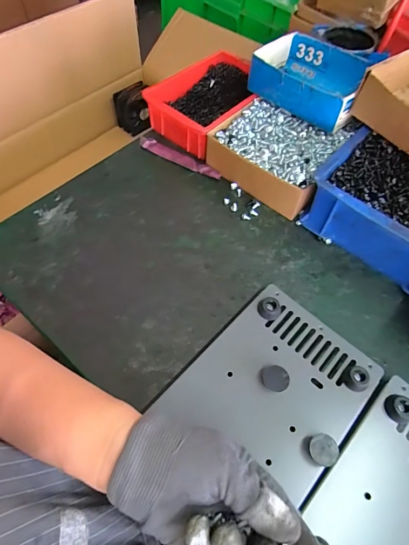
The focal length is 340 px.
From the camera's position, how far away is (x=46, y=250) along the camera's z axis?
1.412 ft

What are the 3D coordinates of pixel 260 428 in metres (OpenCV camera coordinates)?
(0.052, 0.145, 0.318)

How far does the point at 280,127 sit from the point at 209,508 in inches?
18.56

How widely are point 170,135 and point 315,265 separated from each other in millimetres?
303

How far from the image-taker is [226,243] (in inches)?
17.63

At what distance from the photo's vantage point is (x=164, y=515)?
8.69 inches

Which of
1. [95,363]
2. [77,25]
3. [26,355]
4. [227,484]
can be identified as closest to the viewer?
[227,484]

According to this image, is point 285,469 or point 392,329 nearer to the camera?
point 285,469

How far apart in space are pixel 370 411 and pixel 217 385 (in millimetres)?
149

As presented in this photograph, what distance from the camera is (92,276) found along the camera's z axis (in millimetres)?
411

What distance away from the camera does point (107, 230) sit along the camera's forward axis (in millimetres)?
449

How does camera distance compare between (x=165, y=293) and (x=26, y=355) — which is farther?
(x=165, y=293)

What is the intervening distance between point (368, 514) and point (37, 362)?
11.99 inches

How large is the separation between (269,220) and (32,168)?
0.603 m

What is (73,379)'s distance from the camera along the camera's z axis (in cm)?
27.7

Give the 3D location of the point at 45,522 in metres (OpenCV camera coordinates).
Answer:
(-0.115, 0.181, 0.247)

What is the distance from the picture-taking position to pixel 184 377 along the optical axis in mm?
341

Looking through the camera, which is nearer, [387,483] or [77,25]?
[387,483]

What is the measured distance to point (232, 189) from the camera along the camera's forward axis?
19.41 inches

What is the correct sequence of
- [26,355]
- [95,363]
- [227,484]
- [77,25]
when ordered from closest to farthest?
[227,484] → [26,355] → [95,363] → [77,25]

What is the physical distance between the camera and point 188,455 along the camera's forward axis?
21.8cm

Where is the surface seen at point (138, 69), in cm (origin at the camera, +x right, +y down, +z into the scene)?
(-16.5, -51.1, 86.1)

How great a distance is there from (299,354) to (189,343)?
0.117 metres
